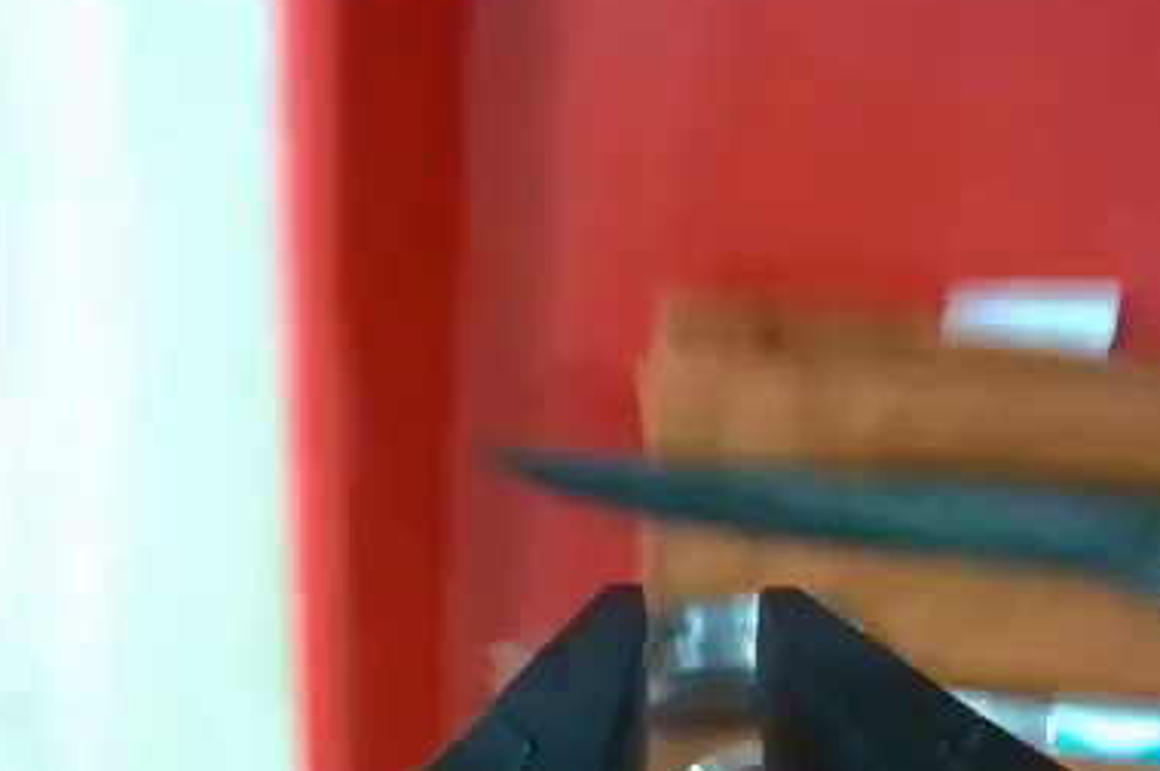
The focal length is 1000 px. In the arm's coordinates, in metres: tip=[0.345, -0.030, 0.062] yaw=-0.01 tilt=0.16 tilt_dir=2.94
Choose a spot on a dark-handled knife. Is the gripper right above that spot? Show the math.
Dark-handled knife: pixel (867, 515)
Spot straight below the gripper: (739, 500)
Error right in the picture ≈ 0.020 m
Error up in the picture ≈ -0.001 m
Picture right, in the arm's axes = (cos(yaw), sin(yaw)) = (cos(-0.01), sin(-0.01)) = (1.000, -0.010)
Picture up, in the arm's axes = (-sin(yaw), cos(yaw)) = (0.010, 1.000)
Move = error right · picture right + error up · picture up = 0.020 · (1.000, -0.010) + (-0.001) · (0.010, 1.000) = (0.020, -0.001) m
New position = tip + move = (0.345, -0.030) + (0.020, -0.001) = (0.365, -0.031) m
Distance to move = √(0.020² + (-0.001)²) = 0.02002 m
Lined up (within 0.02 m)? 0.02002 ≥ 0.02, so no
